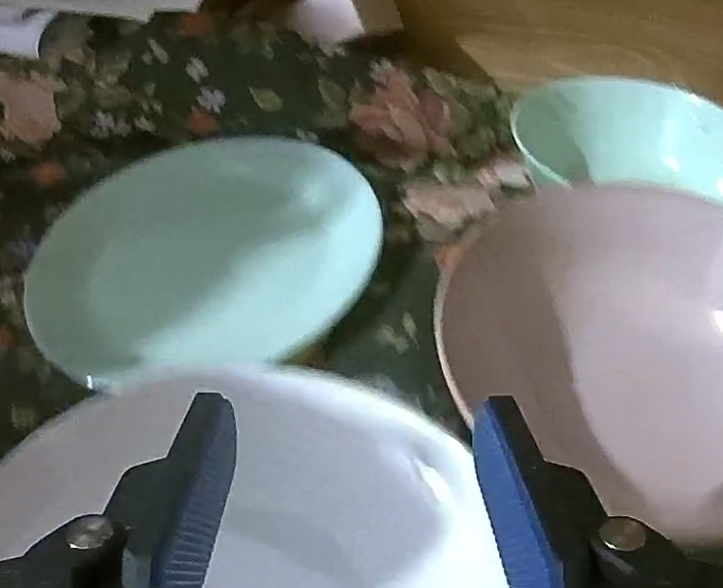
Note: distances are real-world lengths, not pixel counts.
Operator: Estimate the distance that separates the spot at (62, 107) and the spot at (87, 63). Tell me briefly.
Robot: About 3.6 centimetres apart.
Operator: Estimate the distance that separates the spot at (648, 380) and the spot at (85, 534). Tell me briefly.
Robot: About 22.5 centimetres apart.
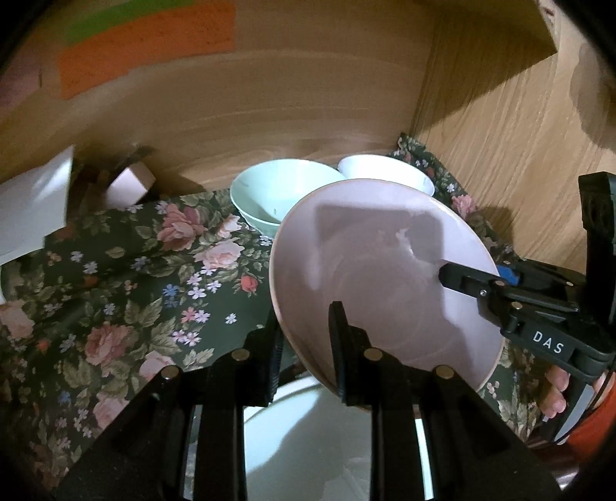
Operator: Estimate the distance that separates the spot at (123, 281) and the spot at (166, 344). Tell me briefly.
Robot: About 9.6 centimetres apart.
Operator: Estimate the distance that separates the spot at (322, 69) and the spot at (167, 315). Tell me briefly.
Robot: About 33.4 centimetres apart.
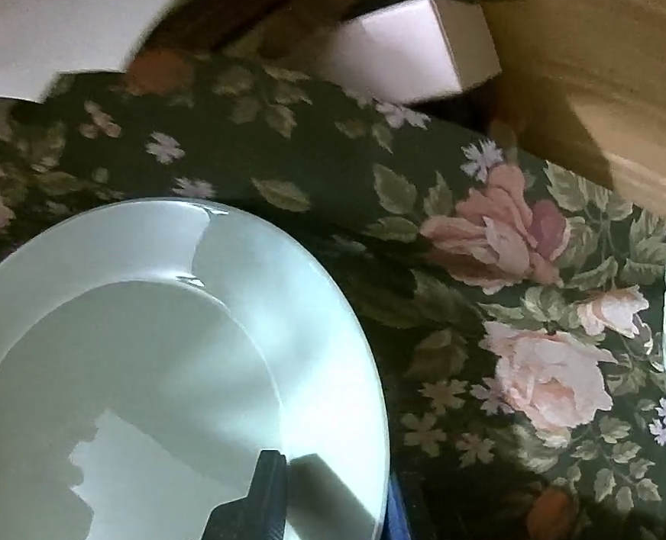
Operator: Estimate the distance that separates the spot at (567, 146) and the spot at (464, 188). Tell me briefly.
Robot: About 9.0 centimetres apart.
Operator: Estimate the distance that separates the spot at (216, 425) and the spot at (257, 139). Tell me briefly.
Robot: About 8.8 centimetres apart.
